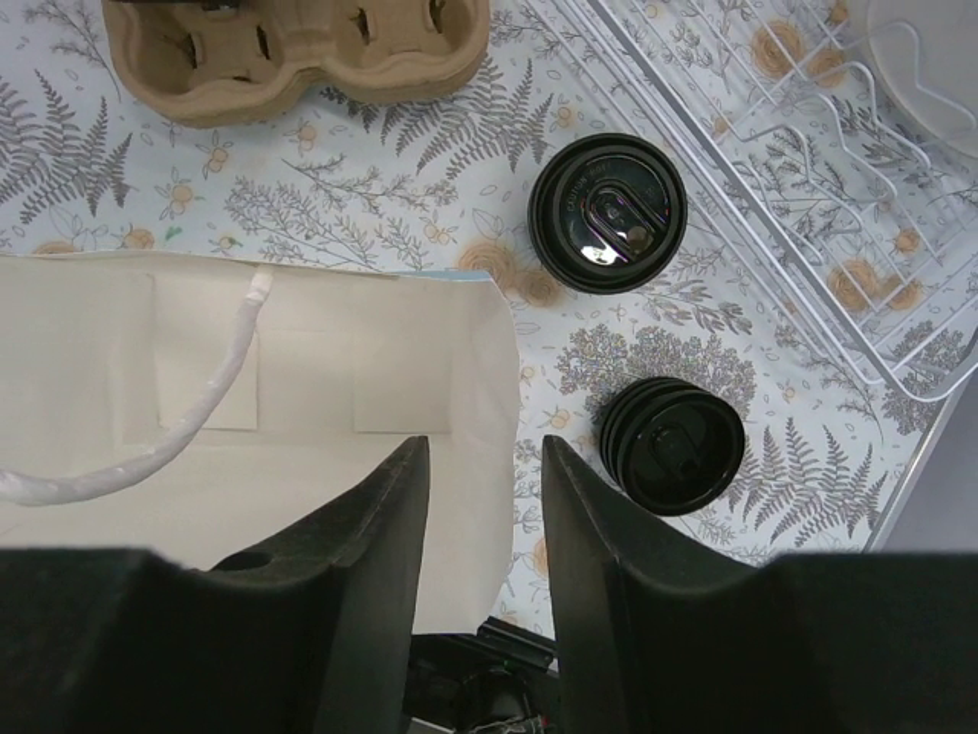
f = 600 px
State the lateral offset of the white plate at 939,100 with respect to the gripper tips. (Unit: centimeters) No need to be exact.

28cm to the right

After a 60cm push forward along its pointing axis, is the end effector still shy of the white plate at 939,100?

Nope

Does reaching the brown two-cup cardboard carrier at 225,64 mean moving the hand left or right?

Left

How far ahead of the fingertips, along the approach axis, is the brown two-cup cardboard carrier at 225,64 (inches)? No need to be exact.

12in

